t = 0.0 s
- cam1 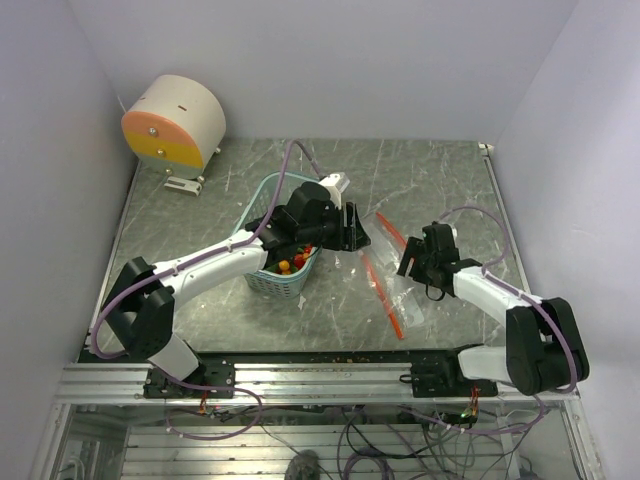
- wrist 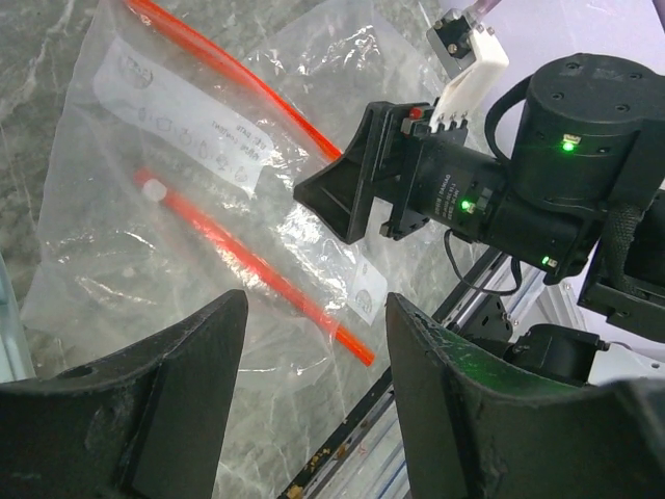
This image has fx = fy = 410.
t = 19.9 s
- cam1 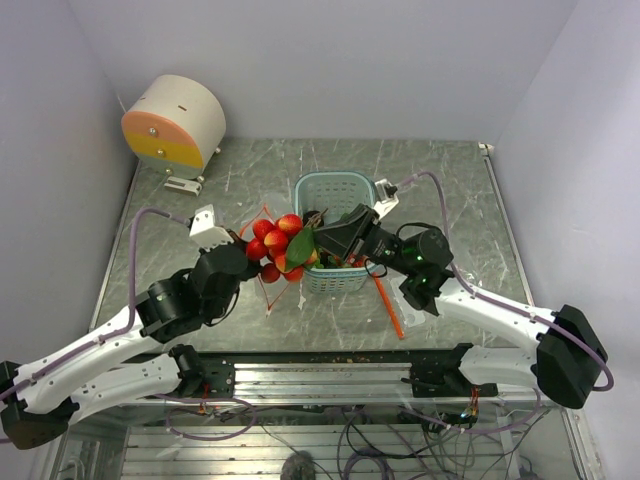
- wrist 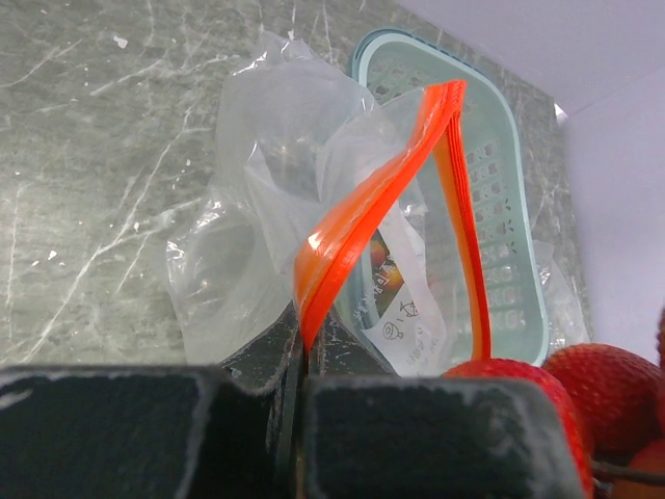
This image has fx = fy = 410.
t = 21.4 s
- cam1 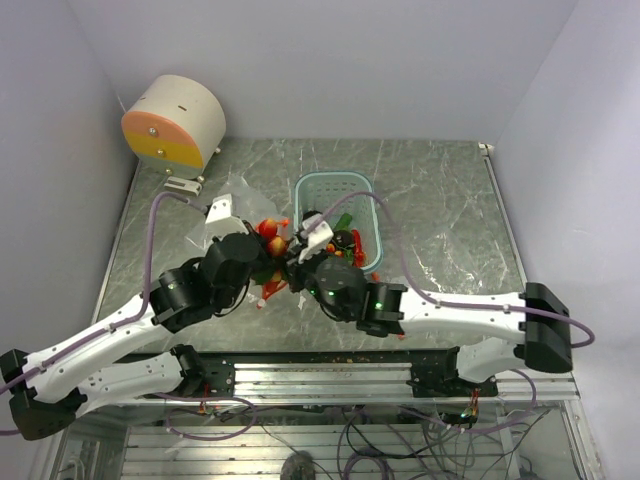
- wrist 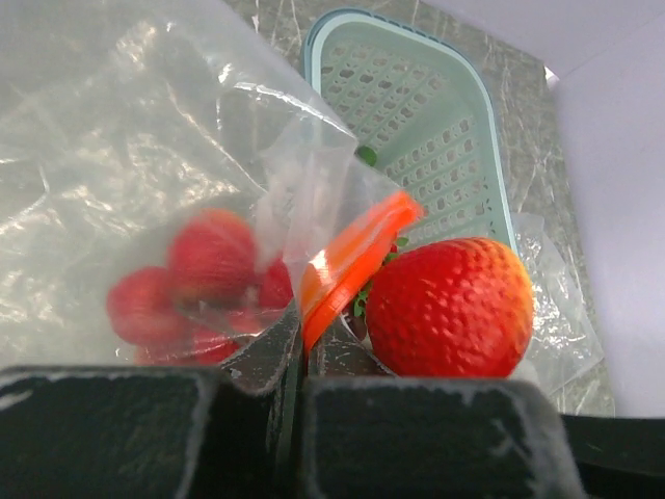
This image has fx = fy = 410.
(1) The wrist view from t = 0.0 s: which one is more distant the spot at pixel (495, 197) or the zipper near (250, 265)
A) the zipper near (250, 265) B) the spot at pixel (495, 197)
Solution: A)
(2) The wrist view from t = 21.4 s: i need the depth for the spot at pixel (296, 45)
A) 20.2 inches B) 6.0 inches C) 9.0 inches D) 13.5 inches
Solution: A)
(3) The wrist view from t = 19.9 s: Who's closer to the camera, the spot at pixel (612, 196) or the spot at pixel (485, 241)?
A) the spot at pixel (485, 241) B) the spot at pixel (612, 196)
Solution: A)
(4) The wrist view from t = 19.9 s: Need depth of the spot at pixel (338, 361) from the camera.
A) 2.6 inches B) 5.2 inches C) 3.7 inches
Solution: C)
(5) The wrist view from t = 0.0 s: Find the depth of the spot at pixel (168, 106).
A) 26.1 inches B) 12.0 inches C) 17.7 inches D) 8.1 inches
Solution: B)
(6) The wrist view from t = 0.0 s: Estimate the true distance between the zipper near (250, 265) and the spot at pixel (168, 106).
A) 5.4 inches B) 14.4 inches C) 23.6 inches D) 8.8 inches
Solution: A)
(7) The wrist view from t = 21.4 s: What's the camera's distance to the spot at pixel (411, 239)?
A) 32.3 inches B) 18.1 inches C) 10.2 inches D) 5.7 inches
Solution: B)
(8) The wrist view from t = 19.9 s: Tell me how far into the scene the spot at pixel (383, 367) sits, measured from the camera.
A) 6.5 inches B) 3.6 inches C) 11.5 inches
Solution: B)
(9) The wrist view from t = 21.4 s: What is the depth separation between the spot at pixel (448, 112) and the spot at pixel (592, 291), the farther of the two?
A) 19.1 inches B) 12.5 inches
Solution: B)
